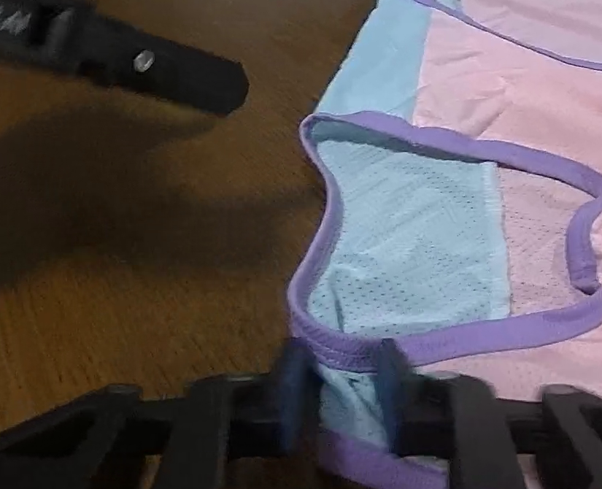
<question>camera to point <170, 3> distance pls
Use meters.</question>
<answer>0.399m</answer>
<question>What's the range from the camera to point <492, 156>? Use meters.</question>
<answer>0.241m</answer>
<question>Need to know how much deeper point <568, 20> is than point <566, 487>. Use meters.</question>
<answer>0.299m</answer>
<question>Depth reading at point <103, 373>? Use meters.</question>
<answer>0.178m</answer>
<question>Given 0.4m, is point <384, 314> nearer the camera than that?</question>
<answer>Yes</answer>
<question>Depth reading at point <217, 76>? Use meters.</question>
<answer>0.180m</answer>
